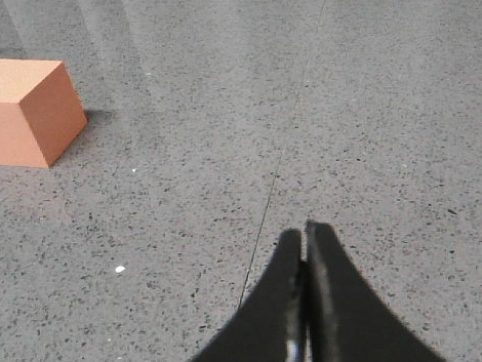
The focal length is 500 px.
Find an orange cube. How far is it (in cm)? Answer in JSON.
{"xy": [24, 110], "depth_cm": 36.3}
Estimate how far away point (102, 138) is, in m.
0.42
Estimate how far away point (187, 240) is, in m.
0.33
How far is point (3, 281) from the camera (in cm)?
30.7
